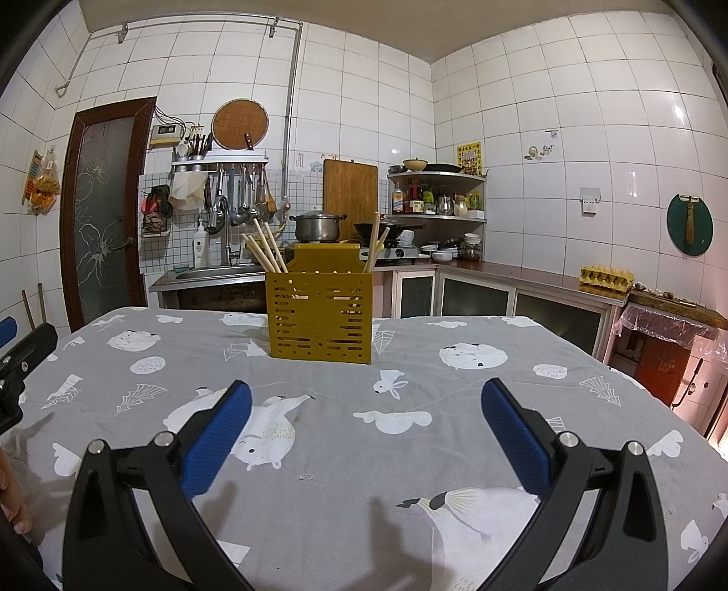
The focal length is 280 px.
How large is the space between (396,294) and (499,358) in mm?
1166

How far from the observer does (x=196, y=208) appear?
1.321 m

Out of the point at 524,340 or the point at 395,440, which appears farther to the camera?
the point at 524,340

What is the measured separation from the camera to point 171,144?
47.09 inches

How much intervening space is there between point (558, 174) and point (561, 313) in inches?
38.78

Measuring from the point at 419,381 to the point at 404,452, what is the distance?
13.2 cm

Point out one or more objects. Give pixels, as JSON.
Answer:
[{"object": "red cabinet", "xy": [664, 359]}]

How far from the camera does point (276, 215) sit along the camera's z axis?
164.5cm

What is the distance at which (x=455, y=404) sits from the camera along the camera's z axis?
292 mm

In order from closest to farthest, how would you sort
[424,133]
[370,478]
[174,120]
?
[370,478] < [174,120] < [424,133]

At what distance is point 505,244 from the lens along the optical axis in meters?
1.822

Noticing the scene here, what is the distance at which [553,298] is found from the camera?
104.7 cm

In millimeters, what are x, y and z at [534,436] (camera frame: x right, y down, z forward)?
(51, 42, 66)

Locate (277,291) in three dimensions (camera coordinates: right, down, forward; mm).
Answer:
(-123, -10, 382)

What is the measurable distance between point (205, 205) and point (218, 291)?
25.61 inches

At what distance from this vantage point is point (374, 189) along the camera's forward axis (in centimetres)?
197.7

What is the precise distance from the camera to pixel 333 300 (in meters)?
0.382

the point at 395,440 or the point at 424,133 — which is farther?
the point at 424,133
